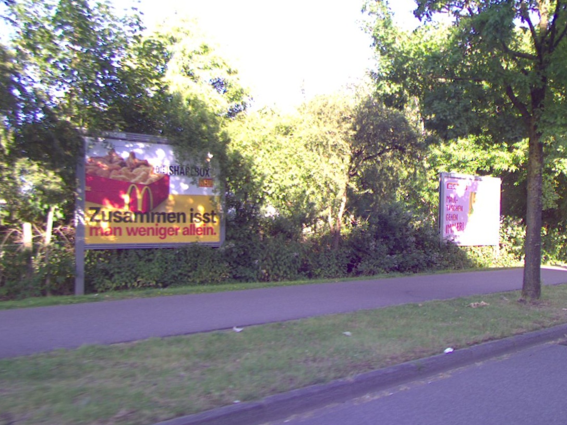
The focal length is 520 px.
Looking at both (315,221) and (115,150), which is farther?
(315,221)

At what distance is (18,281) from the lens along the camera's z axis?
12.0m

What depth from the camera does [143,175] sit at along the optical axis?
13.7m

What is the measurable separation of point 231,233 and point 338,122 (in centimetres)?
449

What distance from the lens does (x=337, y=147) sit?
15.7 meters

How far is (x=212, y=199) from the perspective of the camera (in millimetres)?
14541

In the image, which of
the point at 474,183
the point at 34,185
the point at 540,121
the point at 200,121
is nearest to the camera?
the point at 540,121

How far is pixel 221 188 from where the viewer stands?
14420 mm

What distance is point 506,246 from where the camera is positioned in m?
22.3

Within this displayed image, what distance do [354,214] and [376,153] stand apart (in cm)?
270

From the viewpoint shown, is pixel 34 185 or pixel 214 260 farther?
pixel 214 260

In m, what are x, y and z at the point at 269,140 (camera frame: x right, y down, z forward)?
(-0.36, -1.92, 14.46)

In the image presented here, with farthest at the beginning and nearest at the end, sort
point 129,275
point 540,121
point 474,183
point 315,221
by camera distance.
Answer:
point 474,183
point 315,221
point 129,275
point 540,121

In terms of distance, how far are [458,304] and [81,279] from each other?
8805mm

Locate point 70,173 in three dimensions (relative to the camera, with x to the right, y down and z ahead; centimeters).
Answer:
(-467, -81, 1186)

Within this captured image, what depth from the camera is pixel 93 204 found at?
1304cm

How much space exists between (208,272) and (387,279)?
479cm

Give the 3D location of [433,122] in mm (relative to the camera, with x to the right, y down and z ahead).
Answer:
(2823, -1631, 9574)

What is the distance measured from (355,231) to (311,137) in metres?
3.80

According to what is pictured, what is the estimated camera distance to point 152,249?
45.9 ft

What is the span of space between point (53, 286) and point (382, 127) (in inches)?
400

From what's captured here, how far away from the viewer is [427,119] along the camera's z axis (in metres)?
9.68

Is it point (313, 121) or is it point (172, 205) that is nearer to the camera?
point (172, 205)
